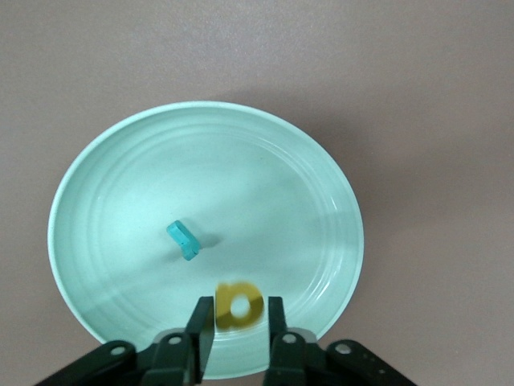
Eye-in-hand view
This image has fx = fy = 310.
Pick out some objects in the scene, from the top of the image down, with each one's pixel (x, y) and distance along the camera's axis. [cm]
- light green plate: [169, 204], 20.4 cm
- blue plastic piece: [190, 247], 20.4 cm

